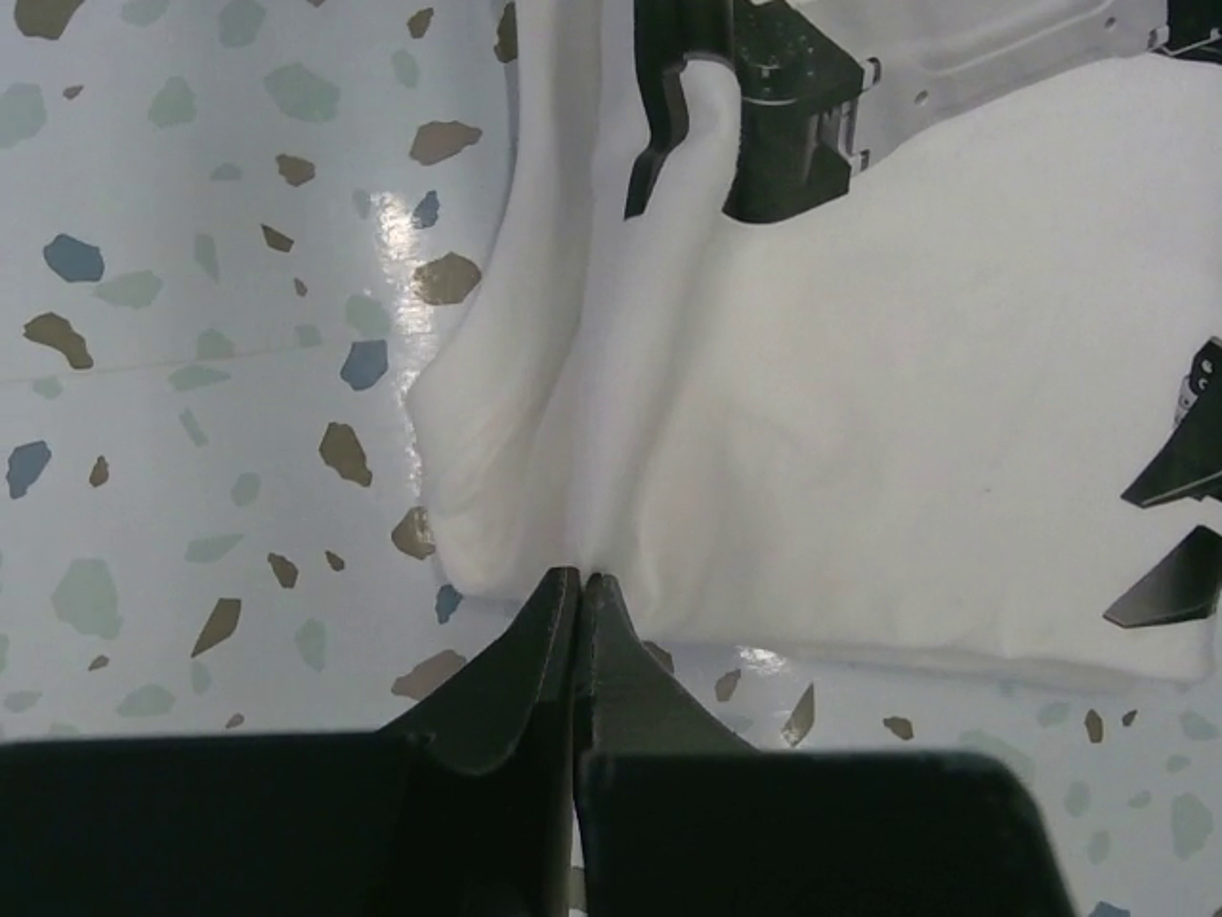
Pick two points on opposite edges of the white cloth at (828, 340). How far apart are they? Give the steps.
Real size ≈ 20.3 cm
Edges: (474, 303), (1181, 377)
Apparent size = √((1181 - 474)² + (377 - 303)²) = 711 px
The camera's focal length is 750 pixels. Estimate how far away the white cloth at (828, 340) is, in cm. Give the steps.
Depth = focal length × real size / apparent size = 750 × 20.3 / 711 = 21.4 cm
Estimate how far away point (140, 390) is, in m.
0.199
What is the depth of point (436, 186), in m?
0.212
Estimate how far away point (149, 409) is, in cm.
19.9
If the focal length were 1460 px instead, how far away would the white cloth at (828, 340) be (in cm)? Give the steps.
Depth = focal length × real size / apparent size = 1460 × 20.3 / 711 = 41.7 cm
